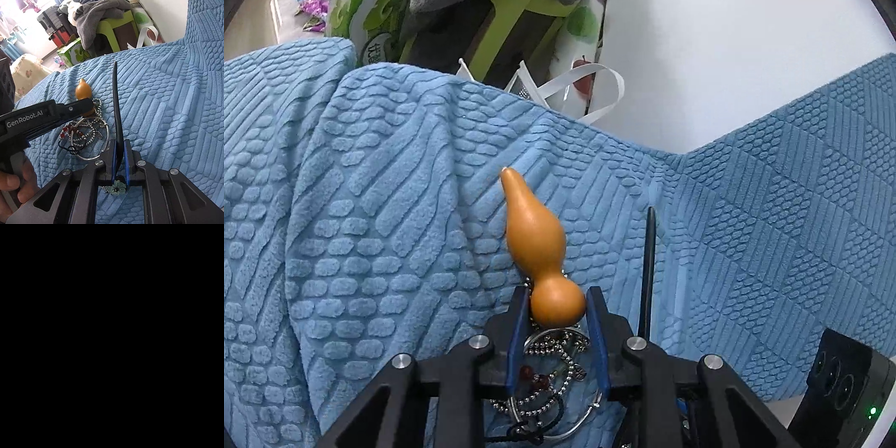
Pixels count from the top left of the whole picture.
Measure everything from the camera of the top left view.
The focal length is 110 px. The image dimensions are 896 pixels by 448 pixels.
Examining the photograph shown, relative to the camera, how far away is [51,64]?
139.0 cm

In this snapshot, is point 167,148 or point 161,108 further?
point 161,108

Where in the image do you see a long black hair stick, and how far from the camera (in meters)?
(116, 107), 0.130 meters

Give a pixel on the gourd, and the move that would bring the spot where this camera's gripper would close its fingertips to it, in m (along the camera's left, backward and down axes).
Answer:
(83, 90), offset (0.055, -0.037, -0.074)

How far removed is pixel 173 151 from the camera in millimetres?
106

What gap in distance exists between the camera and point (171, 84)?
0.149 m

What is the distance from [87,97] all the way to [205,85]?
0.209 m

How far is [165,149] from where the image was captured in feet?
0.366

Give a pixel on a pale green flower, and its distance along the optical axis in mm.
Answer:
(118, 189), 103 mm

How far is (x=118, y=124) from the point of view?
4.73 inches

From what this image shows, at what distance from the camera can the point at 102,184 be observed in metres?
0.065

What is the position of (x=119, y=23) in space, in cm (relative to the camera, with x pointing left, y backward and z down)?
(-3.0, -38.0, -42.9)

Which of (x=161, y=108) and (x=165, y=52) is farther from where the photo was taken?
(x=165, y=52)

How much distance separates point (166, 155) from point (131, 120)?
0.067m

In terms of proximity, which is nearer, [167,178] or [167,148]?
[167,178]

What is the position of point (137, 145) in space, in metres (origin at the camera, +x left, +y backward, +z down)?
(-0.032, -0.127, 0.042)

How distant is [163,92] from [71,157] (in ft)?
0.568

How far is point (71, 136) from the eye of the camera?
153mm

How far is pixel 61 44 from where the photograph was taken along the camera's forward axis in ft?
3.733

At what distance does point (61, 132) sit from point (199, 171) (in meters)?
0.219
